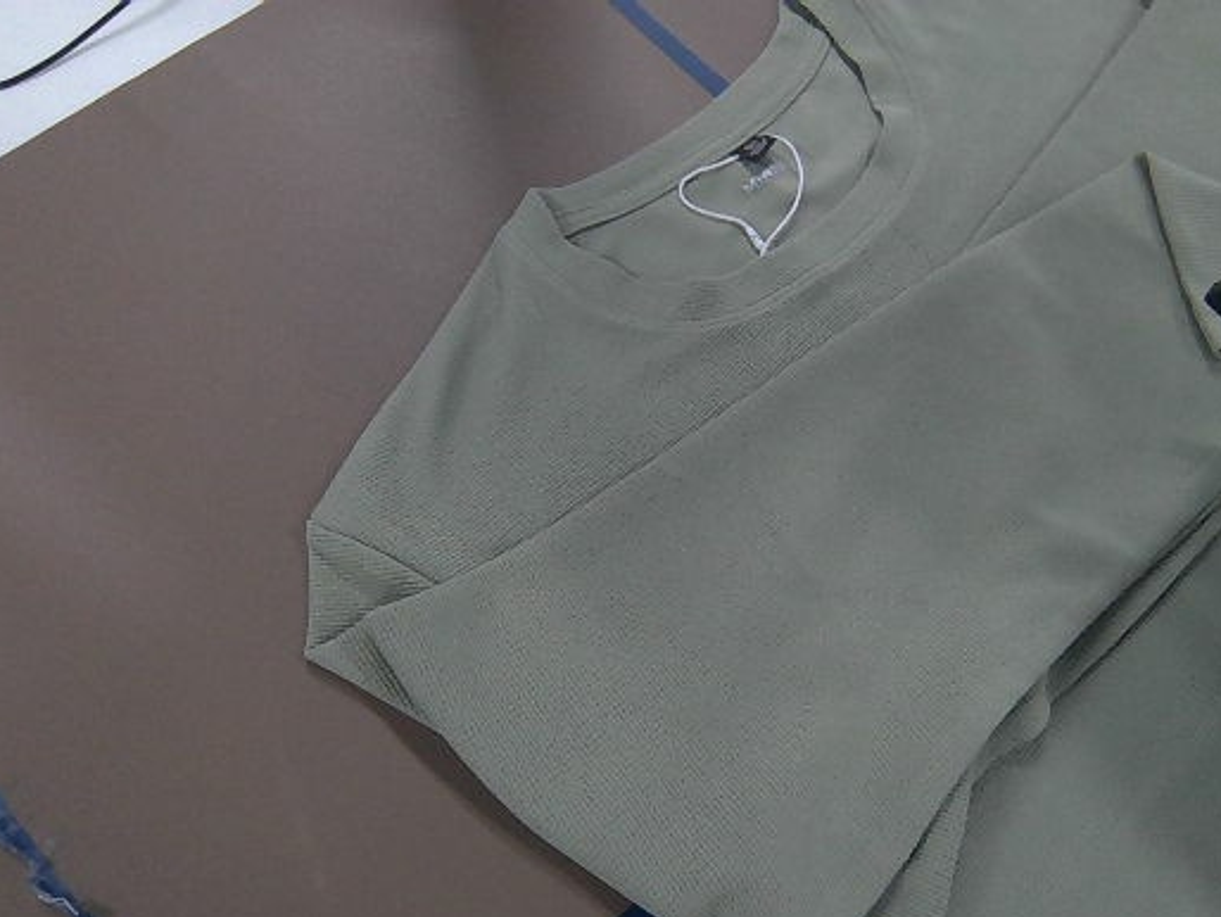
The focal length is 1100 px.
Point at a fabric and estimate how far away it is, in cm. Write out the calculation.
Position in the image: (744, 552)
Endpoints: (316, 506), (1192, 580)
Size in the image = sqrt((1192 - 316)**2 + (580 - 506)**2) = 879 px
Actual size ~ 33.0 cm
Depth = focal length * actual size / size in the image = 1100 * 33.0 / 879 = 41.3 cm
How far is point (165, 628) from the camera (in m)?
0.390
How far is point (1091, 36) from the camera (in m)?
0.515
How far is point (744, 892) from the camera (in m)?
0.363
